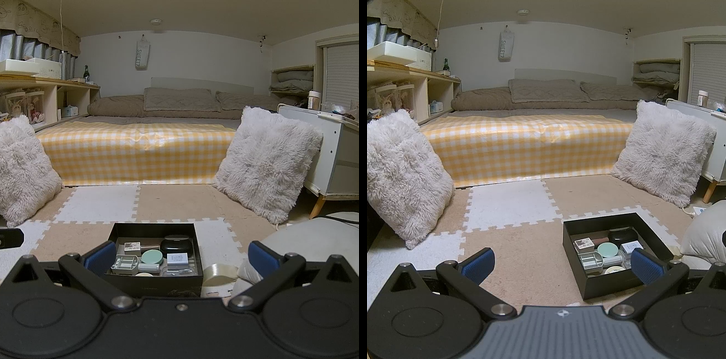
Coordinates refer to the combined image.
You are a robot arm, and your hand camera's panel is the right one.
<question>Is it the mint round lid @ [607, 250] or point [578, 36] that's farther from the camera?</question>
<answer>Farther: point [578, 36]</answer>
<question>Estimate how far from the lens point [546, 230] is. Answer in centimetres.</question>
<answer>Approximately 54 cm.</answer>
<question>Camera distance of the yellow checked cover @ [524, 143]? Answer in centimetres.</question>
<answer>Estimated at 75 cm.</answer>
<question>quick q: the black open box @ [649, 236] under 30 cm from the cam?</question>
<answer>no</answer>
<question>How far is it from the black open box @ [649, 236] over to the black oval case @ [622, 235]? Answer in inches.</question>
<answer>Around 3 in, point to point.</answer>
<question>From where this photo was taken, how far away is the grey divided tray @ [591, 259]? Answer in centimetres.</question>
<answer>Around 41 cm.</answer>
